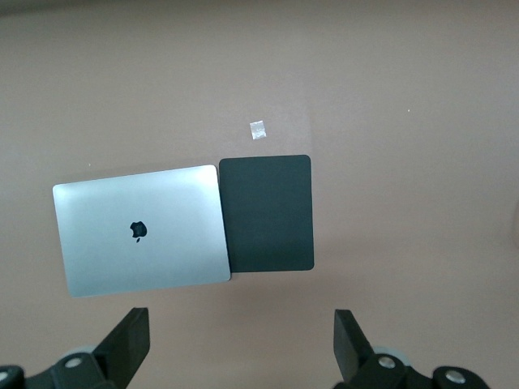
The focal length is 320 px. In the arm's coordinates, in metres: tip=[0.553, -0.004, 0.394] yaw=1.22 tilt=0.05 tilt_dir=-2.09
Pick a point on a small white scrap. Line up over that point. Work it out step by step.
Small white scrap: at (256, 127)
Where the gripper would land: (268, 214)
Gap right in the image ≈ -0.018 m
Gap up in the image ≈ 0.155 m
Image right, in the arm's axes = (cos(yaw), sin(yaw)) = (cos(1.22), sin(1.22)) = (0.344, 0.939)
Image up, in the arm's axes = (-sin(yaw), cos(yaw)) = (-0.939, 0.344)
Move = gap right * image right + gap up * image up = -0.018 * (0.344, 0.939) + 0.155 * (-0.939, 0.344) = (-0.152, 0.036) m
Goal = tip + move = (0.553, -0.004) + (-0.152, 0.036) = (0.401, 0.032) m
Length of the move = sqrt((-0.152)^2 + 0.036^2) = 0.156 m
Lined up before the move (within 0.02 m)? 0.156 >= 0.02, so no
